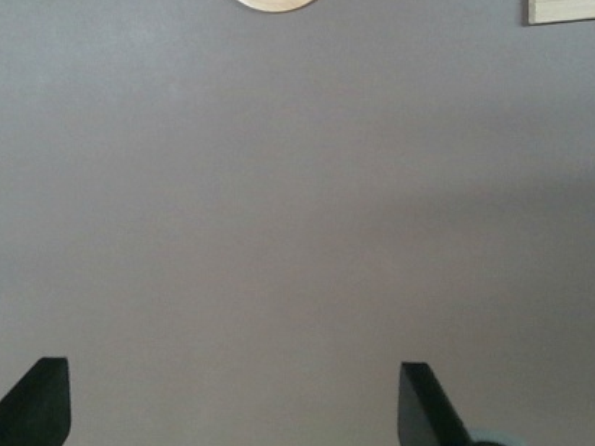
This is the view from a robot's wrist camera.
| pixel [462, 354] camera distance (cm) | 67.2 |
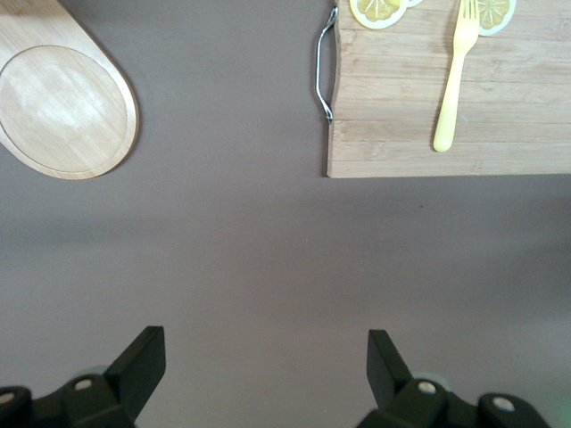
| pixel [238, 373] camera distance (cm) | 47.9 |
